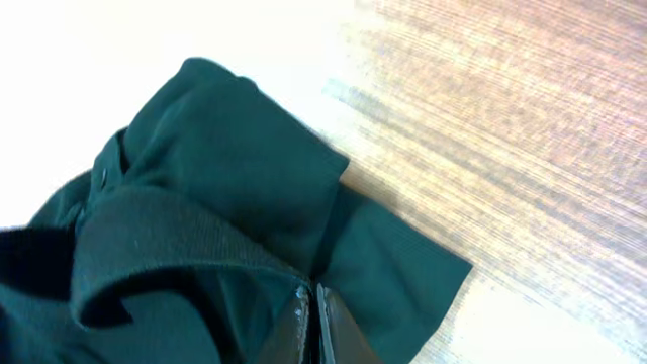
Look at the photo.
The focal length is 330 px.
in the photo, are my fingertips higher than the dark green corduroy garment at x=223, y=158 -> no
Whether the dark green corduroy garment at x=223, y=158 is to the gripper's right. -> no
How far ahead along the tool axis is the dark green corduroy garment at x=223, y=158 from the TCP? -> about 0.079m
